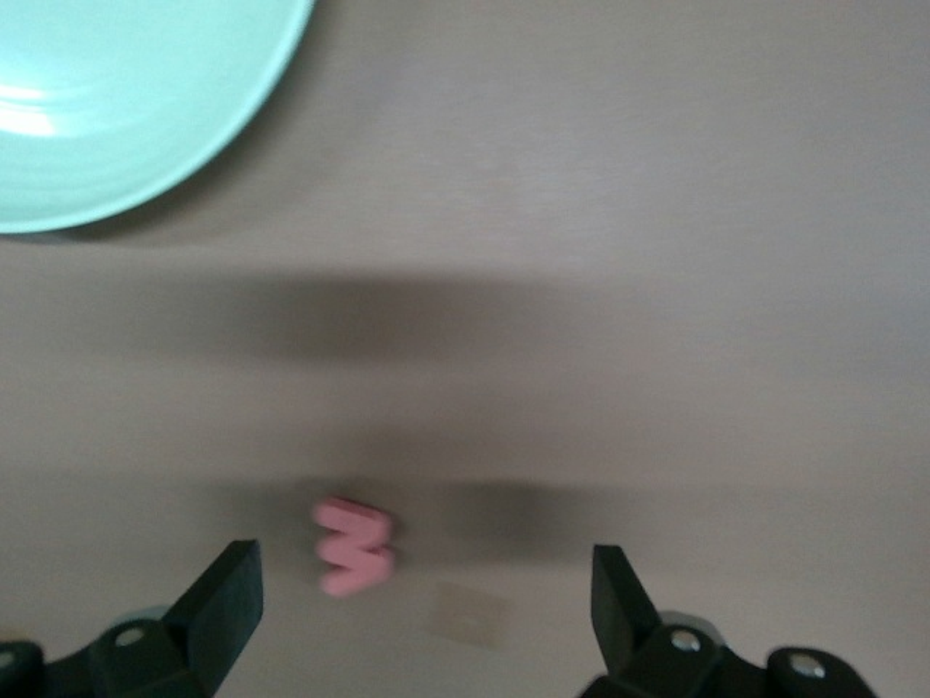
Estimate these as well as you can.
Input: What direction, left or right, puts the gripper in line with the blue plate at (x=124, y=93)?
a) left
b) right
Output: a
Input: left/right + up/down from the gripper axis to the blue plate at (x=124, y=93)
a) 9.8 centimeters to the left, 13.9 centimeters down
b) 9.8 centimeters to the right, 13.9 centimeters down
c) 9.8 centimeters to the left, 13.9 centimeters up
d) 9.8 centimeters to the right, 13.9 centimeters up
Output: c
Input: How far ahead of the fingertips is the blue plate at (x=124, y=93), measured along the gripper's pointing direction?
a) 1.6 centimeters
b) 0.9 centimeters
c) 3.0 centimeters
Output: c
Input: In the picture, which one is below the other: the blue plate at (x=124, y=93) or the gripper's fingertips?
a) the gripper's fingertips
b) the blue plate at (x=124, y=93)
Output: a
